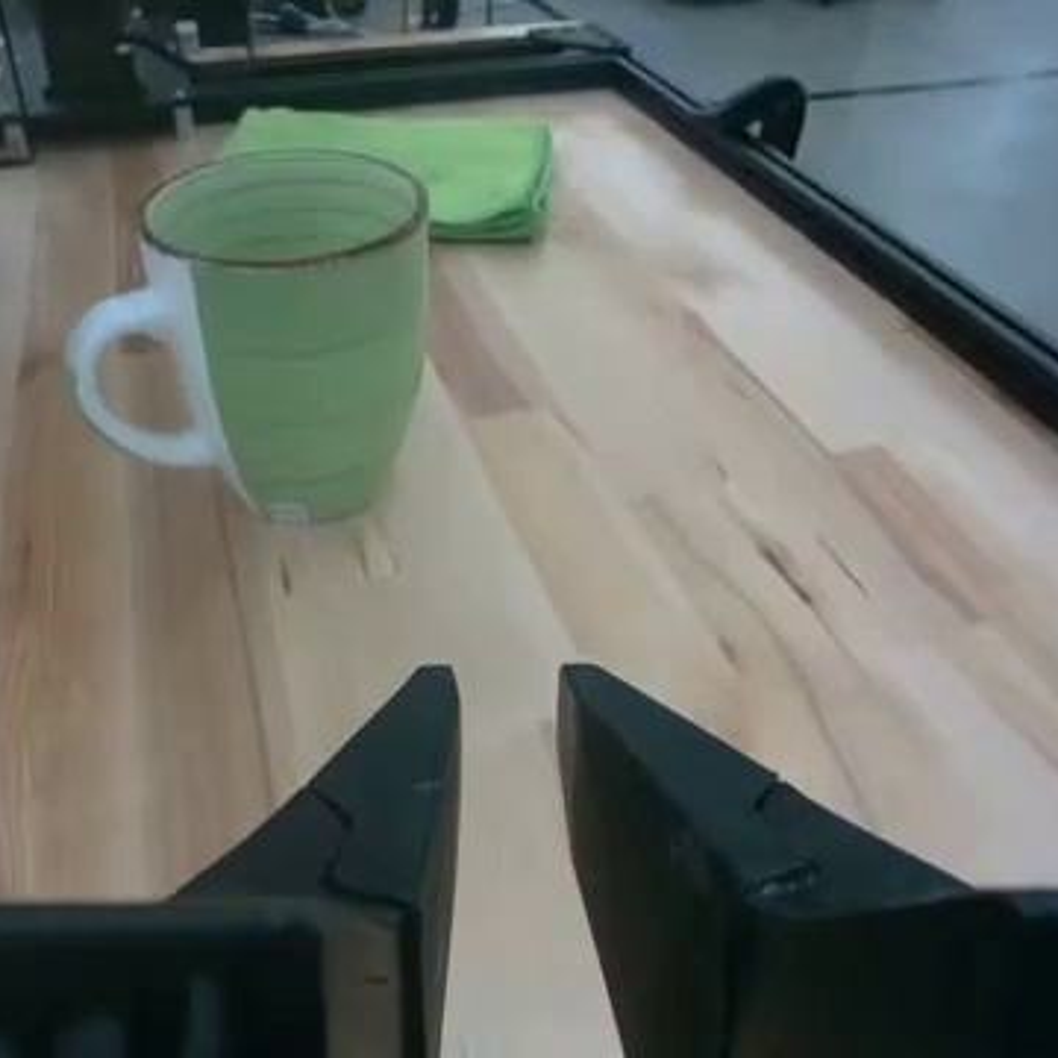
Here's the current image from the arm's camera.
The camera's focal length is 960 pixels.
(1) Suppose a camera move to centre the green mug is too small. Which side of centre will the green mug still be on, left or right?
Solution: left
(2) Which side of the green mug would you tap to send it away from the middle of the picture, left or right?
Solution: right
